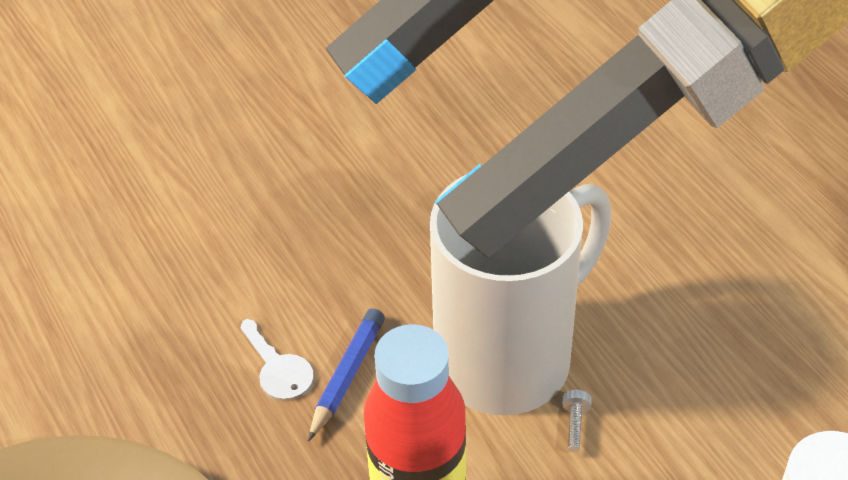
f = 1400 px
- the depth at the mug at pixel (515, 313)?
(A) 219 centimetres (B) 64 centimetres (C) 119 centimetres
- (B)
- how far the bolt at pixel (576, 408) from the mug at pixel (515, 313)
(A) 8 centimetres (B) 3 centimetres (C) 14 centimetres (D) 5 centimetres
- (A)
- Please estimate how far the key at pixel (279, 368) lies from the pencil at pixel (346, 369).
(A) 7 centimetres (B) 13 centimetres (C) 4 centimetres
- (C)
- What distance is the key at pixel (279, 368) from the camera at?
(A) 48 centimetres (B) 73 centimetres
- (B)
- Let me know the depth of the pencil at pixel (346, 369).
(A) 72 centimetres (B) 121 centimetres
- (A)
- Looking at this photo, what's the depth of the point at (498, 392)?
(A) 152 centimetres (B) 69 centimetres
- (B)
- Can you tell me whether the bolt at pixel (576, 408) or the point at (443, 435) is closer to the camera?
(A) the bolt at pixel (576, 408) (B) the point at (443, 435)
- (B)
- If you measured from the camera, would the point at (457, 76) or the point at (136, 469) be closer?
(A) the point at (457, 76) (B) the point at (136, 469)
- (B)
